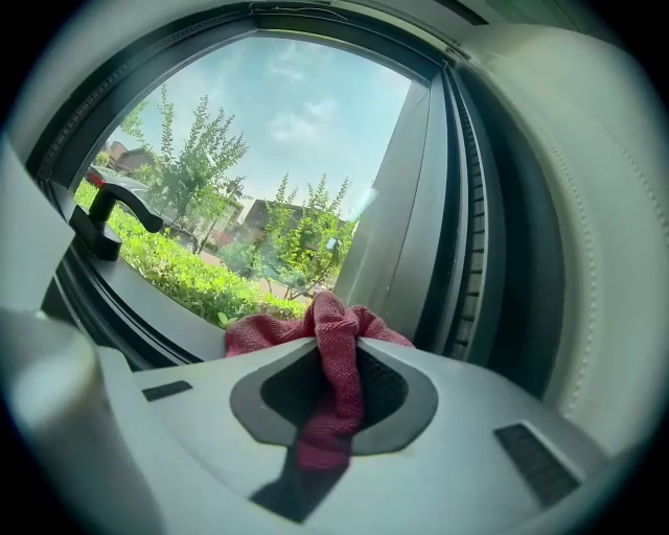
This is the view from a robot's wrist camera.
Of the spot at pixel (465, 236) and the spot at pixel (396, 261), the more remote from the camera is the spot at pixel (396, 261).
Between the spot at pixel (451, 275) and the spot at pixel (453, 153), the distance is 0.138 m.
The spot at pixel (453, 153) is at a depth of 0.128 m.
